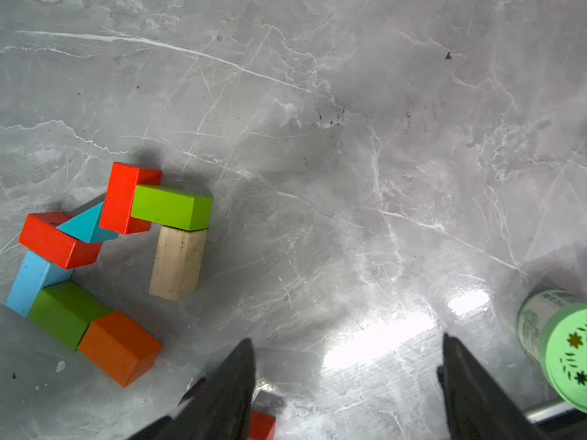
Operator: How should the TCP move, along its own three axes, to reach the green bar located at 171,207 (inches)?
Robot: 6.1 left / 1.8 down / 6.7 forward
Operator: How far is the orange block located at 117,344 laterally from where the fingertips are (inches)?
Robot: 8.3 left
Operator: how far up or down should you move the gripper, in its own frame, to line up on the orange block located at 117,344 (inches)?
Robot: 6.2 down
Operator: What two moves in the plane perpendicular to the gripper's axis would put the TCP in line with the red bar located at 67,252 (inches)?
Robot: 10.4 left / 3.5 down
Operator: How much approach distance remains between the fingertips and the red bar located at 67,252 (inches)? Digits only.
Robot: 6.5
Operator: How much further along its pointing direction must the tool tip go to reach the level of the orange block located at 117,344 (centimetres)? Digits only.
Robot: 12.3
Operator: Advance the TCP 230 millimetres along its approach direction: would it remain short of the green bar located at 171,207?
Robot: no
